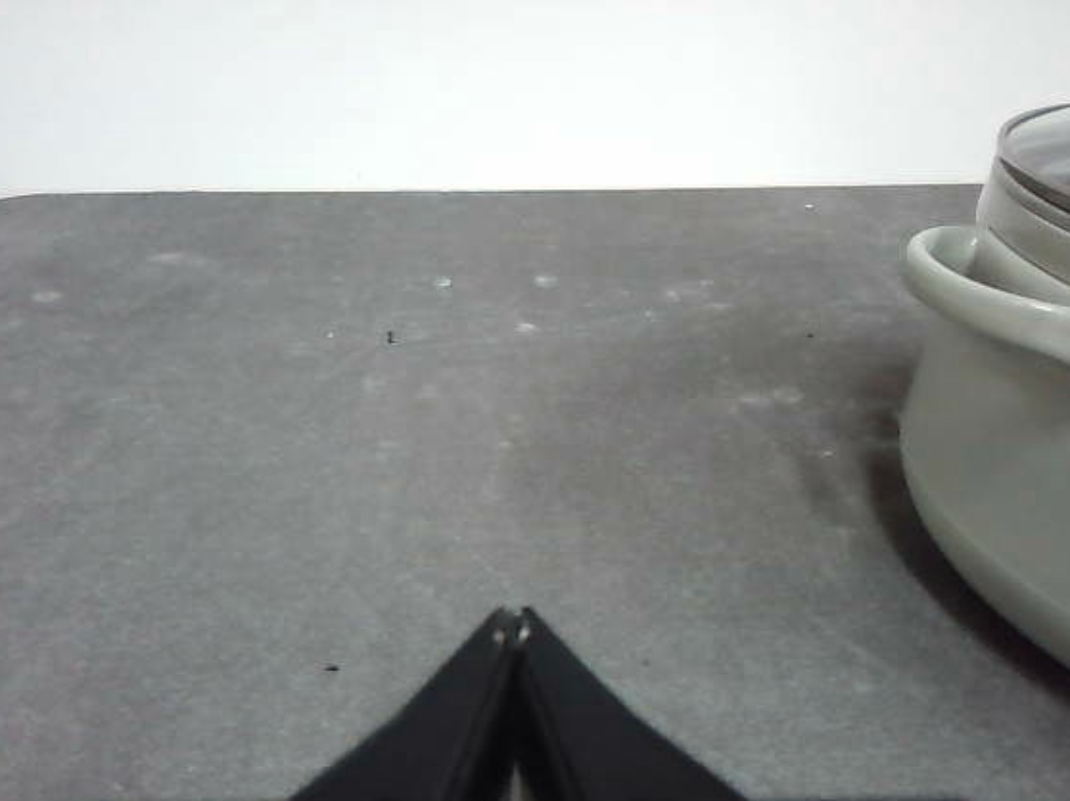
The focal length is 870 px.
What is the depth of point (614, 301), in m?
0.53
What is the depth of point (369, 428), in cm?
40.7
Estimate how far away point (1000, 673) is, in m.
0.28
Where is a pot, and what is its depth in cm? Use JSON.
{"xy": [1017, 462], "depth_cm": 25.7}
